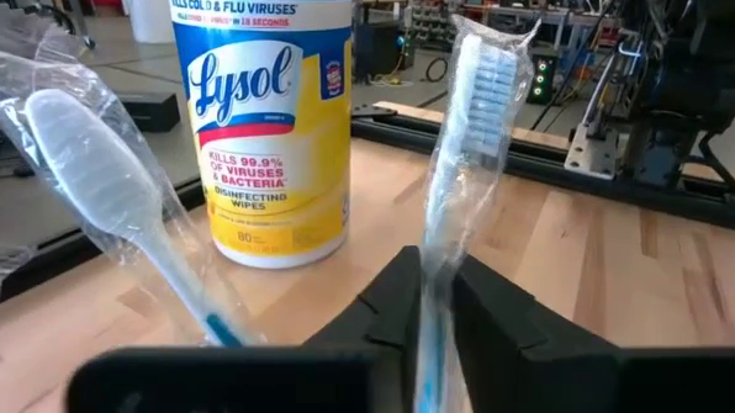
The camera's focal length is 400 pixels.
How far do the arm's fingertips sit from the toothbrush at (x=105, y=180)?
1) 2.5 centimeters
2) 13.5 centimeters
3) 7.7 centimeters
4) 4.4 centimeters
3
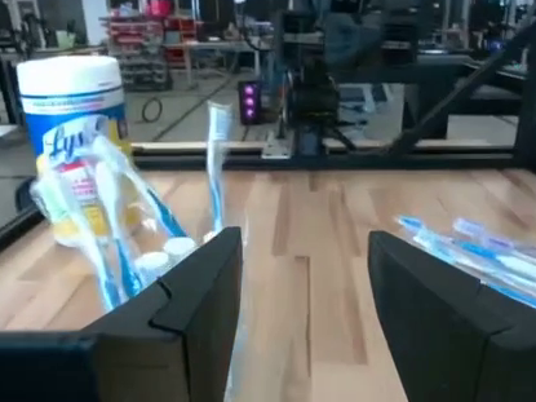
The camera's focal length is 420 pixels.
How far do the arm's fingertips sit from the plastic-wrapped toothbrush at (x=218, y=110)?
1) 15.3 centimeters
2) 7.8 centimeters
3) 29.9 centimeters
3
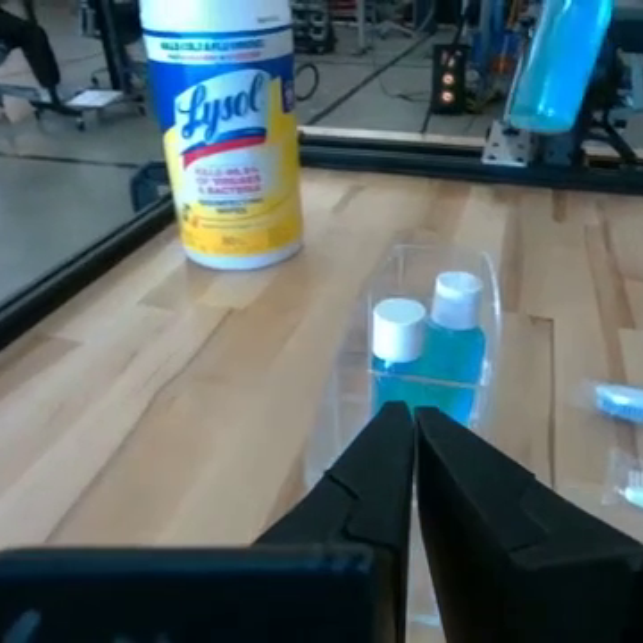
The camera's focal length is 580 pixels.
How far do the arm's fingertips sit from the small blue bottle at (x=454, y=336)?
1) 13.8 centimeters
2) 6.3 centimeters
1
